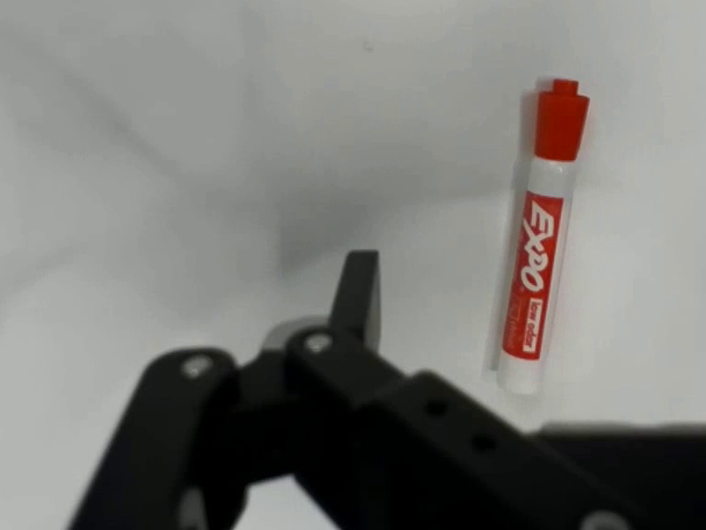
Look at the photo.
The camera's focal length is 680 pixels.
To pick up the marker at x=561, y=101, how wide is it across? About 1.7 centimetres, judging by the image.
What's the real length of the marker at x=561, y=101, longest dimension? I'd guess 12.6 centimetres.
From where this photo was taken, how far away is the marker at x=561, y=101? 24.1 centimetres.
